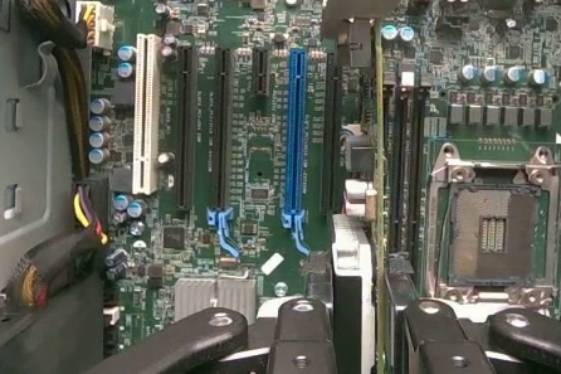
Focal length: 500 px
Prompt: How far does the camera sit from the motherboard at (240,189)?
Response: Approximately 279 millimeters

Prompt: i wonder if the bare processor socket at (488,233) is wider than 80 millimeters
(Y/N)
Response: N

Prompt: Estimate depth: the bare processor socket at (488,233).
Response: Approximately 285 millimeters

